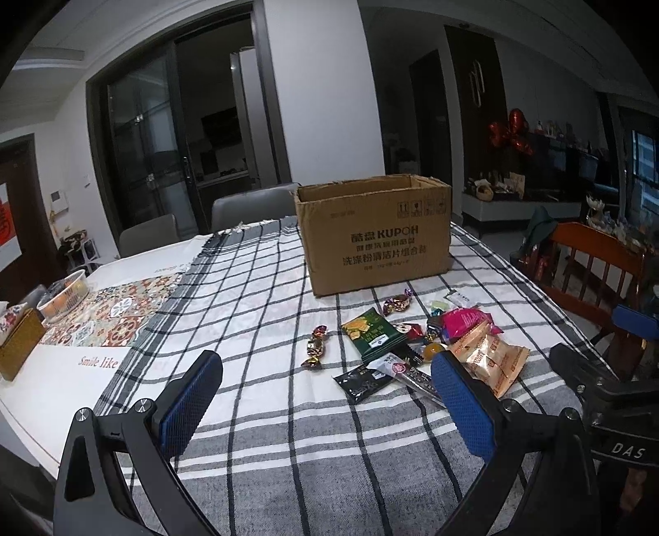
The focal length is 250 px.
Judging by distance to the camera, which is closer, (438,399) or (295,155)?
(438,399)

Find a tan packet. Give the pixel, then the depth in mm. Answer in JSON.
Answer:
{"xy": [492, 359], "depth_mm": 207}

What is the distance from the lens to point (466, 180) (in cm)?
221.8

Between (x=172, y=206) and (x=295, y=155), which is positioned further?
(x=172, y=206)

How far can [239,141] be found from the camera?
10.318 feet

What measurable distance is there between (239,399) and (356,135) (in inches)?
60.65

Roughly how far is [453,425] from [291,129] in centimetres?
158.1

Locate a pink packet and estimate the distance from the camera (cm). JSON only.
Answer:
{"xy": [466, 322], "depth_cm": 26.1}

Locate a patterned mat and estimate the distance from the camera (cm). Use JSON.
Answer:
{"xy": [111, 309], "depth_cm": 47.3}

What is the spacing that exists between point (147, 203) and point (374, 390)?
6.796 feet

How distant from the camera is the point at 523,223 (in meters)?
2.152

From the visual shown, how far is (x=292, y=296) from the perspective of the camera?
1.361 feet

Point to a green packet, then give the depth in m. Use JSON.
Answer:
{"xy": [373, 334], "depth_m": 0.271}

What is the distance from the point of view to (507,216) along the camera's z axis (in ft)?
6.606

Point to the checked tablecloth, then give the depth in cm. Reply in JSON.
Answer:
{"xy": [255, 313], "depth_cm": 38.6}

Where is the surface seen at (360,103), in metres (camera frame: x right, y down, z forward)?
(0.205, -1.076, 1.256)

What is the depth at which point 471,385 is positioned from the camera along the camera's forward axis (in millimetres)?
74

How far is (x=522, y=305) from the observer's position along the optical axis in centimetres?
29.7

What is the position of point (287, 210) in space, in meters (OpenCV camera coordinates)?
(-0.140, -0.249, 0.874)

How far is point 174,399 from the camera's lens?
0.066 meters

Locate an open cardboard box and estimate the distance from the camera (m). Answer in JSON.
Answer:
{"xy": [375, 237], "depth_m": 0.355}

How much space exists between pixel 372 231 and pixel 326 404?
235 millimetres

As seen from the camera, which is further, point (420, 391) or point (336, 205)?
point (336, 205)
